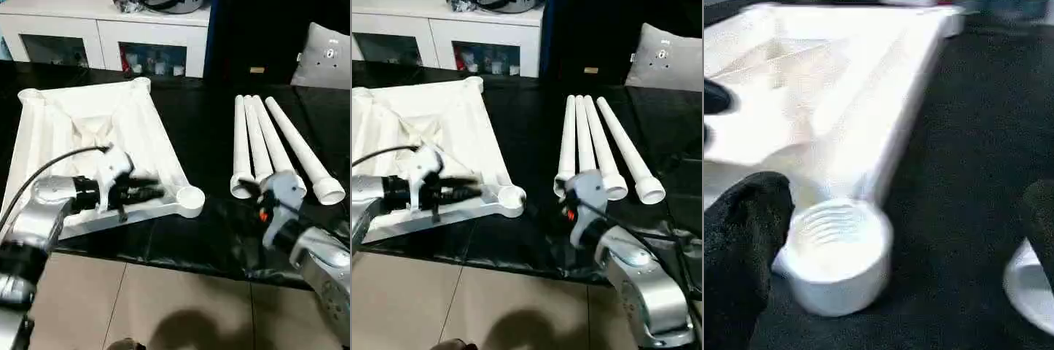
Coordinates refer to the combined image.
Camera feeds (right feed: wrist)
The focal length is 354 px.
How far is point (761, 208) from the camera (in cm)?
8.3
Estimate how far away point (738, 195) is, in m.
0.081
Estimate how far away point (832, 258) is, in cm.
21.5
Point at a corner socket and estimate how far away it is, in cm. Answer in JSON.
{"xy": [835, 250], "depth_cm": 21.9}
